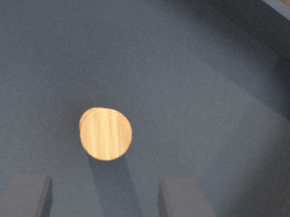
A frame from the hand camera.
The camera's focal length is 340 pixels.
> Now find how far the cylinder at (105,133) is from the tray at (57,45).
Around 10.3 cm
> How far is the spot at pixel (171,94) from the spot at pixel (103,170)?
Around 7.8 cm
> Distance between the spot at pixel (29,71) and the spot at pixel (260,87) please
Around 17.8 cm
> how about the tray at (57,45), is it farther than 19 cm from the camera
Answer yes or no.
Yes
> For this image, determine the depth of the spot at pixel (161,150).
Around 26.1 cm
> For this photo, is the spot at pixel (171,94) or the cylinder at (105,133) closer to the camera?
The cylinder at (105,133)
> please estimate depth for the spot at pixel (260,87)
Around 27.6 cm
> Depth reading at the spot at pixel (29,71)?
Around 24.0 cm
